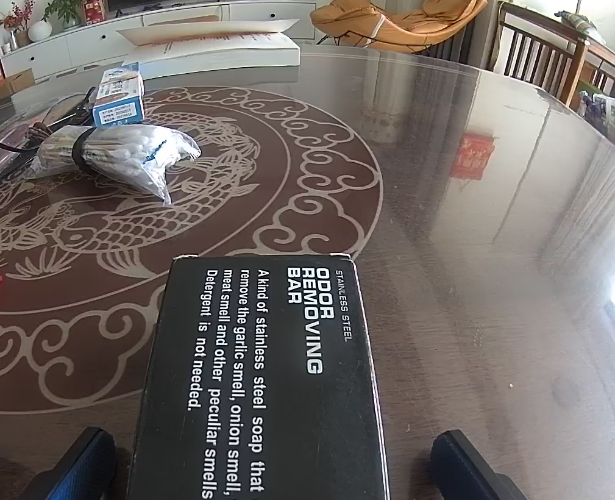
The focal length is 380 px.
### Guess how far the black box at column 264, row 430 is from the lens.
Approx. 8.1 cm

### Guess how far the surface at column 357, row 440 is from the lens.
Approx. 8.2 cm

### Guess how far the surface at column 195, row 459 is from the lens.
Approx. 7.4 cm

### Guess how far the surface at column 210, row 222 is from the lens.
Approx. 18.8 cm

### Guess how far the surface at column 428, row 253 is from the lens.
Approx. 18.5 cm

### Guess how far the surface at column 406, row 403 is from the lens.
Approx. 12.4 cm

